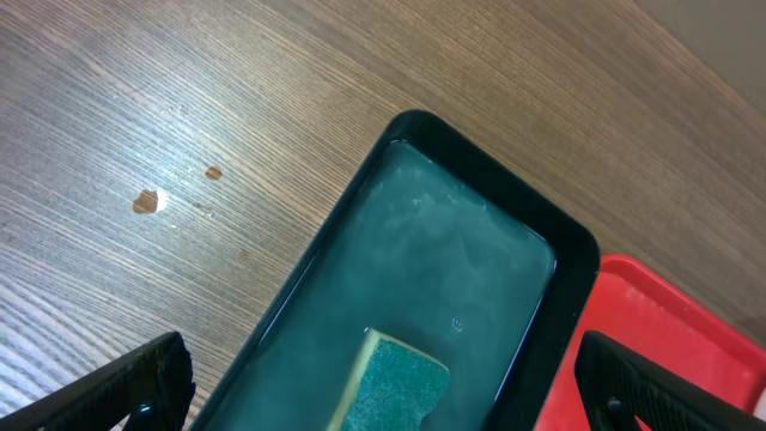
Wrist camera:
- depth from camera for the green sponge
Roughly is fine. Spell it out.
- twenty-four centimetres
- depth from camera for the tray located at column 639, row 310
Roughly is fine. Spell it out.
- thirty-three centimetres
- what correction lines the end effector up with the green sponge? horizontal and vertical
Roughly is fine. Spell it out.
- one centimetre to the right, thirteen centimetres down
